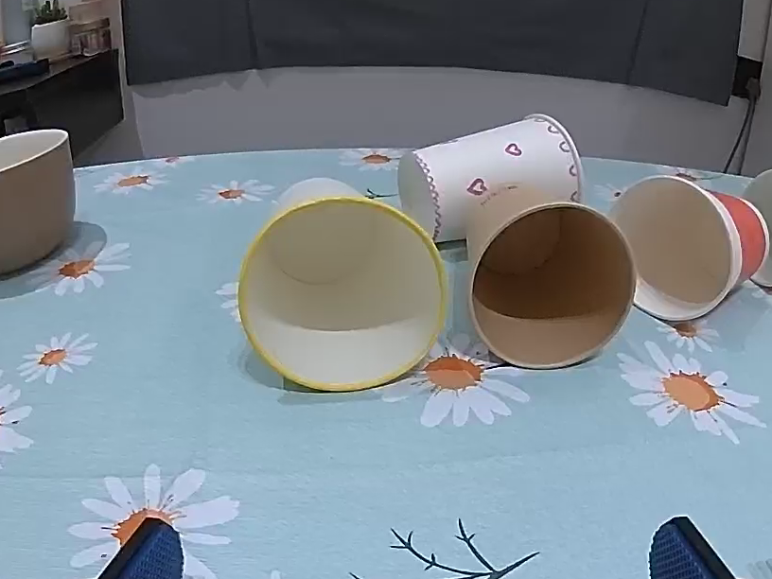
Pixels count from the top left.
Query: If you cut the picture in two and binned the half with the red-banded cup near [694, 245], which half, right or left, did you bin?
Result: right
Query: If the gripper were lined up over the red-banded cup near [694, 245] but meant to reach the brown cup near [551, 286], which way should it shift in the image, right or left?
Result: left
Query: If the image is turned a quarter turn clockwise, does the yellow-rimmed white cup near [341, 293] end up higher or lower than the brown cup near [551, 286]?
Result: higher
